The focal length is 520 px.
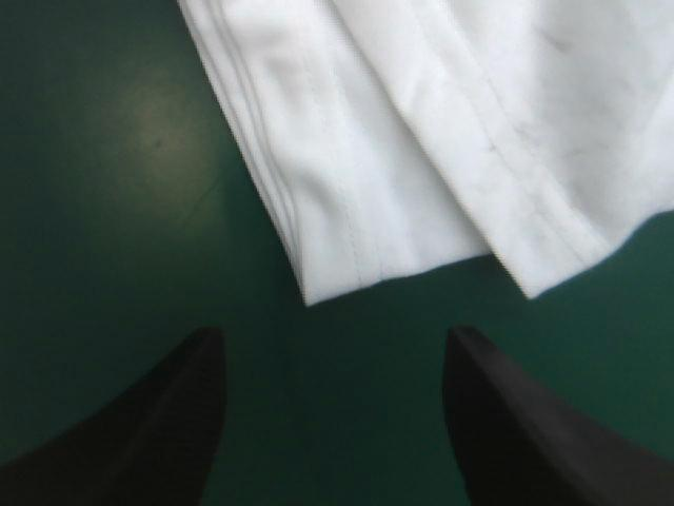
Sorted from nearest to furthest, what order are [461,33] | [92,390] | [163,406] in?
[163,406] → [461,33] → [92,390]

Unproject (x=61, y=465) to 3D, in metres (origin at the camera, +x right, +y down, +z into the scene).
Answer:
(-0.034, 0.030, 0.067)

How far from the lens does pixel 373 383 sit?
153 mm

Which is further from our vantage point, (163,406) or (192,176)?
(192,176)

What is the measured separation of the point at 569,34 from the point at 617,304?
0.071m

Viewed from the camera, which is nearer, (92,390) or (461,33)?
(461,33)

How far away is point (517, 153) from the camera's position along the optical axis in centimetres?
12.1

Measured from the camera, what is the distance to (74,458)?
0.224 ft

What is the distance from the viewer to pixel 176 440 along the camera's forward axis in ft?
0.288

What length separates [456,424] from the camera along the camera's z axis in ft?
0.357

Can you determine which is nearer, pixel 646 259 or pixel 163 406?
pixel 163 406

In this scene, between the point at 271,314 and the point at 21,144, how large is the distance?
80 mm

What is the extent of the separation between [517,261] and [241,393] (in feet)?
0.290

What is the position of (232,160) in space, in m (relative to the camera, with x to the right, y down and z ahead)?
(-0.026, -0.017, 0.135)

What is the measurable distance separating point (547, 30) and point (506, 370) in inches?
2.91

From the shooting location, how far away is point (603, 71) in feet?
0.372

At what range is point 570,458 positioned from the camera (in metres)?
0.069

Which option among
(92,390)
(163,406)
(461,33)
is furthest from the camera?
(92,390)

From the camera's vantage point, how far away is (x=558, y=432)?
0.076 metres

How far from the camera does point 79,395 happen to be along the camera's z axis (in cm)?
16.2

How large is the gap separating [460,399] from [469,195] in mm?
46

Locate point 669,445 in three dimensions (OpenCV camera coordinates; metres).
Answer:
(0.097, 0.063, 0.151)

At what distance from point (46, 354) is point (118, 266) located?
3.9 centimetres
